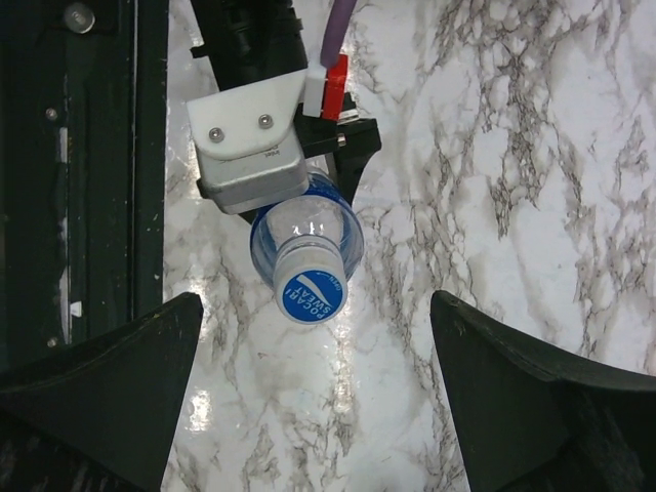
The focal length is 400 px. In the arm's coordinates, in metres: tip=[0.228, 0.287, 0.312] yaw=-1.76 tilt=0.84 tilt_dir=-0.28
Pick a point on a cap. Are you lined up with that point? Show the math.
Cap: at (311, 287)
Going straight down, the gripper lands at: (312, 296)
Offset right in the image ≈ -0.001 m
Offset up in the image ≈ 0.004 m
Image right, in the arm's axes = (cos(yaw), sin(yaw)) = (cos(-1.76), sin(-1.76)) = (-0.188, -0.982)
Image up, in the arm's axes = (-sin(yaw), cos(yaw)) = (0.982, -0.188)
Move = offset right · image right + offset up · image up = -0.001 · (-0.188, -0.982) + 0.004 · (0.982, -0.188) = (0.004, 0.000) m
New position = tip + move = (0.228, 0.287) + (0.004, 0.000) = (0.232, 0.287) m
Distance to move = √(0.004² + 0.000²) = 0.004 m
Lined up (within 0.02 m)? 0.004 < 0.02, so yes
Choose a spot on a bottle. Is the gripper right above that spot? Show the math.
Bottle: at (305, 236)
Going straight down, the gripper lands at: (312, 296)
Offset right in the image ≈ -0.002 m
Offset up in the image ≈ 0.024 m
Image right, in the arm's axes = (cos(yaw), sin(yaw)) = (cos(-1.76), sin(-1.76)) = (-0.188, -0.982)
Image up, in the arm's axes = (-sin(yaw), cos(yaw)) = (0.982, -0.188)
Move = offset right · image right + offset up · image up = -0.002 · (-0.188, -0.982) + 0.024 · (0.982, -0.188) = (0.024, -0.003) m
New position = tip + move = (0.228, 0.287) + (0.024, -0.003) = (0.252, 0.284) m
Distance to move = √(0.024² + (-0.003)²) = 0.024 m
Lined up (within 0.02 m)? 0.024 ≥ 0.02, so no
